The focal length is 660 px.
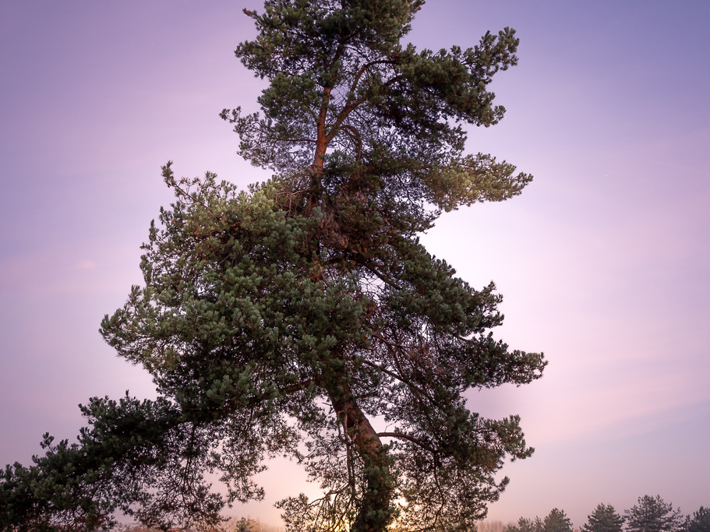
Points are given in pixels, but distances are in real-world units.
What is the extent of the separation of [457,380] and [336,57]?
7.76 metres

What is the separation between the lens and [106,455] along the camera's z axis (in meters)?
11.5

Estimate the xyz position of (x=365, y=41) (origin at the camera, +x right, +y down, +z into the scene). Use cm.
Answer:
(27, -507, 1491)

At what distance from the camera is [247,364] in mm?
11031

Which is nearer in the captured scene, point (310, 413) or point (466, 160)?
point (310, 413)

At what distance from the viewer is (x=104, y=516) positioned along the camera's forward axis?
11.9 metres

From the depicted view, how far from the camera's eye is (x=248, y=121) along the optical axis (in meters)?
15.5

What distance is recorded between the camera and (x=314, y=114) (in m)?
15.0

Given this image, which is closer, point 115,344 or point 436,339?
point 115,344

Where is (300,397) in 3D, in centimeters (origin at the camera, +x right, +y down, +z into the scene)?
(-102, 256, 1308)

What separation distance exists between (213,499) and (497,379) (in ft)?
20.3

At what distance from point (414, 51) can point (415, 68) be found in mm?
675

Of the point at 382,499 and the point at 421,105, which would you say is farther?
the point at 421,105

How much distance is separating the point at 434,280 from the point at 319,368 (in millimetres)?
2898

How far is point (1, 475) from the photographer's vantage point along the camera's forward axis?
1141 centimetres

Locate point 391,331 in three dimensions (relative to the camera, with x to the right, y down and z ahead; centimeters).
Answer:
(80, 136, 1374)

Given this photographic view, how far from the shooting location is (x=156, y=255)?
12.3 metres

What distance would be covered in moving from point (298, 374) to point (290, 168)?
5.58m

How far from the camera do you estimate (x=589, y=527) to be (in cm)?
6256

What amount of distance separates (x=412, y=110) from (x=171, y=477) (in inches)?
362

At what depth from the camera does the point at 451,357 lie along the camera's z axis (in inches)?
536
